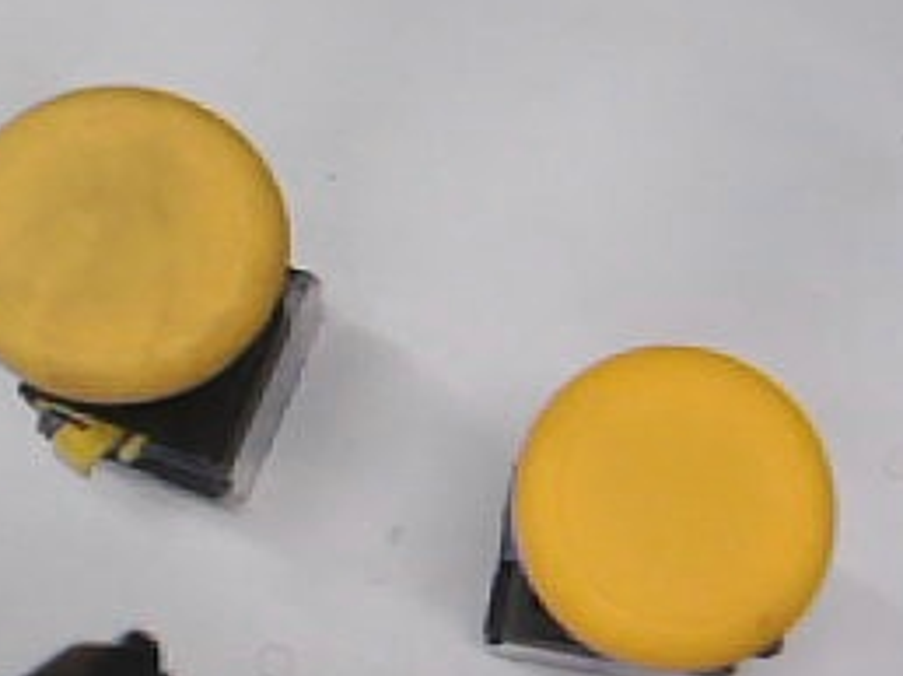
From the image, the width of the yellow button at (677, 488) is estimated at 3.8 centimeters.
